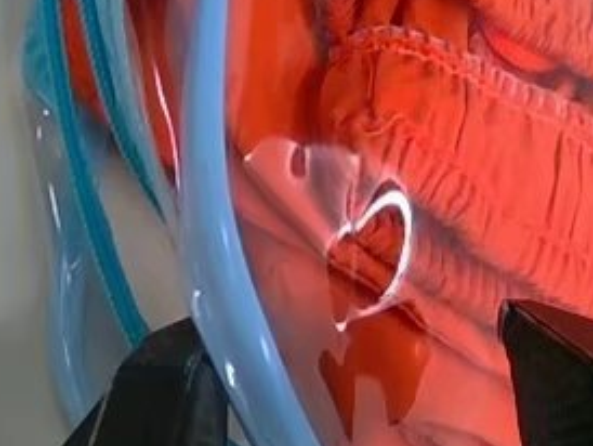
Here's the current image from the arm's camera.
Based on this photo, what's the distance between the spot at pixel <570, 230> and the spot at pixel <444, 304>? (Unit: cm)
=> 2.6
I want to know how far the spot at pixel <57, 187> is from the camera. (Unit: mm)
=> 129
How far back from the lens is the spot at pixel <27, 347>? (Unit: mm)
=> 125
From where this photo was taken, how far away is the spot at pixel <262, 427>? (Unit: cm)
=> 9.3
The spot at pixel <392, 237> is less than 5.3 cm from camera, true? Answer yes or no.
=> no
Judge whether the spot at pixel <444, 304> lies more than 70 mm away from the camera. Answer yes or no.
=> yes
